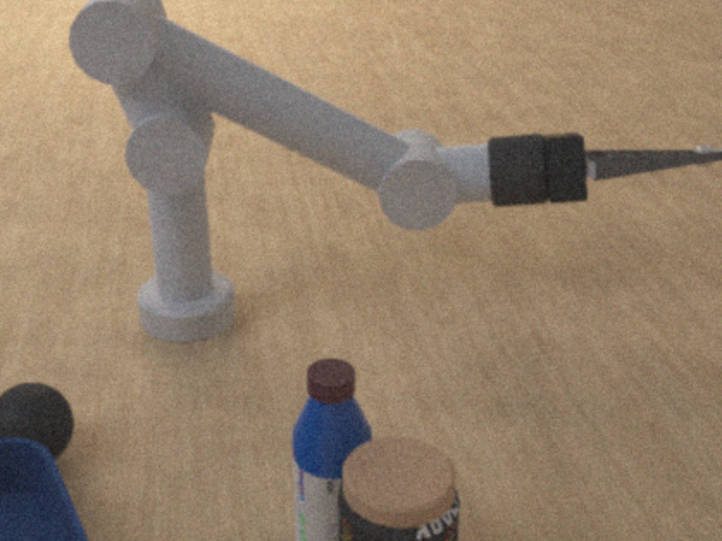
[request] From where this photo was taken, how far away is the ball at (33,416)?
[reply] I'd say 717 mm.
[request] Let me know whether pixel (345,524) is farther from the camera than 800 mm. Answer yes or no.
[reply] no
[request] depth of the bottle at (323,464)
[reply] Its depth is about 607 mm.
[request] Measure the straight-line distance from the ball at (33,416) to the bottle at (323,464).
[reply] 248 mm or so.
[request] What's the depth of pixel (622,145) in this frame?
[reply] Estimated at 1337 mm.
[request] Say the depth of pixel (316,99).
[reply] Roughly 865 mm.
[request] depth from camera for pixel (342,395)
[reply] The camera is 596 mm from pixel (342,395).
